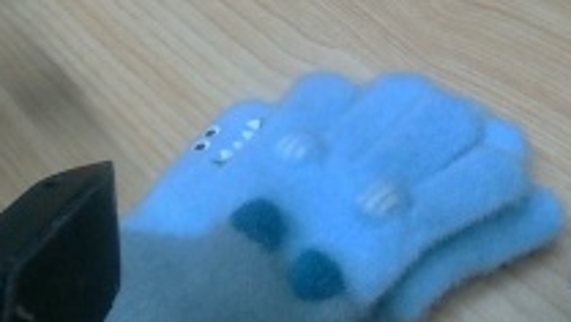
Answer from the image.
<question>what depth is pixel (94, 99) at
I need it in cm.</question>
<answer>From the lens, pixel (94, 99) is about 21.3 centimetres away.</answer>
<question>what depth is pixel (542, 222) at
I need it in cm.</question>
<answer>From the lens, pixel (542, 222) is about 14.7 centimetres away.</answer>
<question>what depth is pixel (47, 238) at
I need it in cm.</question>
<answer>From the lens, pixel (47, 238) is about 6.9 centimetres away.</answer>
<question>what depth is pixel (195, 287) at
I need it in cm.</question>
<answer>From the lens, pixel (195, 287) is about 13.0 centimetres away.</answer>
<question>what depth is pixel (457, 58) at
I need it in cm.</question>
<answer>From the lens, pixel (457, 58) is about 19.9 centimetres away.</answer>
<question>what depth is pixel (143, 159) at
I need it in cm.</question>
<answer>From the lens, pixel (143, 159) is about 19.3 centimetres away.</answer>
